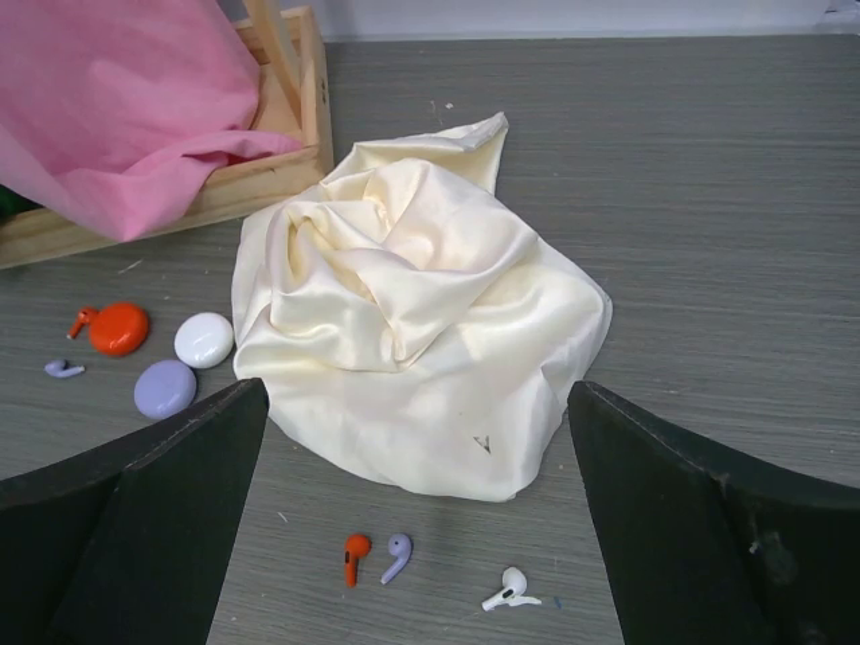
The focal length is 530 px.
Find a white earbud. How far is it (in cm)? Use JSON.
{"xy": [509, 591], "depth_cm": 33.2}
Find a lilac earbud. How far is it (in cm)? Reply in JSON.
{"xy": [397, 555], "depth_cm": 34.9}
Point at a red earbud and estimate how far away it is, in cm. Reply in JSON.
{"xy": [354, 555], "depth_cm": 35.1}
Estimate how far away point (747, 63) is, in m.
0.51
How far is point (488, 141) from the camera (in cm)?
47.4
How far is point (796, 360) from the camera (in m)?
0.38
